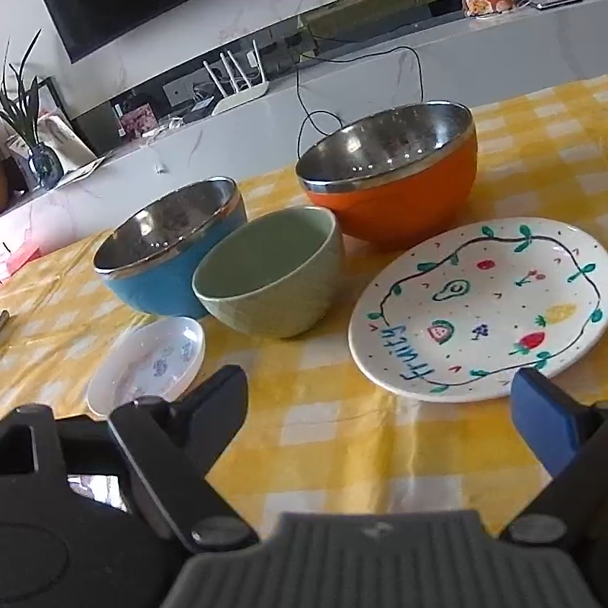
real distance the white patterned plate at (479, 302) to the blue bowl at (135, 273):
221 millimeters
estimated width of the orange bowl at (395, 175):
103 millimeters
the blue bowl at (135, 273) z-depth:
333 millimeters
